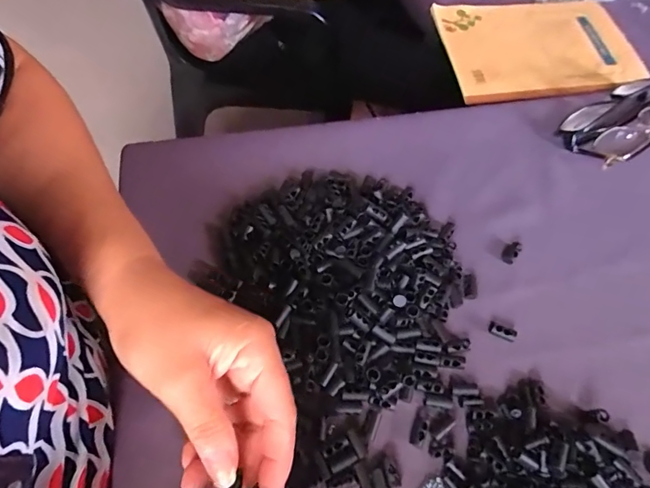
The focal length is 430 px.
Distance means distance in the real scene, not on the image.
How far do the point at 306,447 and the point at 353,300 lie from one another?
0.334 ft

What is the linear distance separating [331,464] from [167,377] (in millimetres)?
127

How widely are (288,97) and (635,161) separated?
48.1 centimetres

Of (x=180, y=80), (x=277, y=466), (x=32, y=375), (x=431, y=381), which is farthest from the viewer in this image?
(x=180, y=80)

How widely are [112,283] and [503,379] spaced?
26.6cm

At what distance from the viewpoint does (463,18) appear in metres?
0.510

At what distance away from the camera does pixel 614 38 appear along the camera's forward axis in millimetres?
509

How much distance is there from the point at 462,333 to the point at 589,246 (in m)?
0.142

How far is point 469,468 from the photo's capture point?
0.283 meters

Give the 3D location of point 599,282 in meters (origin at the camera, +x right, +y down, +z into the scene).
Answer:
(0.221, 0.031, 0.358)

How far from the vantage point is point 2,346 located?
0.575 ft

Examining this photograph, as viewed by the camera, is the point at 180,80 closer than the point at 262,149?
No

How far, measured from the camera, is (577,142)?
41.4cm

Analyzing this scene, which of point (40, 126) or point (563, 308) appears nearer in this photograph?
point (40, 126)

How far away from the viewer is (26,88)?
285 mm

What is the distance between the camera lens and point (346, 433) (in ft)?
0.926

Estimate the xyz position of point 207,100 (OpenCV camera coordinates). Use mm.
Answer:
(-209, -256, 763)

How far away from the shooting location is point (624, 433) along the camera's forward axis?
11.77 inches

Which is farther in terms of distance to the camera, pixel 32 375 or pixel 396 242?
pixel 396 242

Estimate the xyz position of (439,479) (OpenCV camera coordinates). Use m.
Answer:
(0.073, 0.149, 0.279)

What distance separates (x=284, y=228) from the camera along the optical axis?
13.33 inches

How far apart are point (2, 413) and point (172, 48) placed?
0.694 metres

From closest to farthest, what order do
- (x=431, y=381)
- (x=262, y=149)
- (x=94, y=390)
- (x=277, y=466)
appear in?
1. (x=277, y=466)
2. (x=94, y=390)
3. (x=431, y=381)
4. (x=262, y=149)
